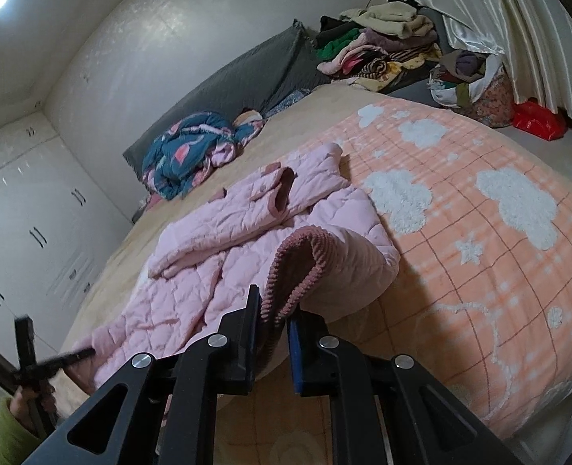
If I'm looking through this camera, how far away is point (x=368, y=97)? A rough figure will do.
About 85 centimeters
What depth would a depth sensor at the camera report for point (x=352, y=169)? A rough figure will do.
About 49 centimeters
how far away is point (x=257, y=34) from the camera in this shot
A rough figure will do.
About 173 centimeters
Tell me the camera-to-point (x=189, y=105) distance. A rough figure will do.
About 194 centimeters
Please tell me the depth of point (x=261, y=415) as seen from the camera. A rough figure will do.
About 22 centimeters
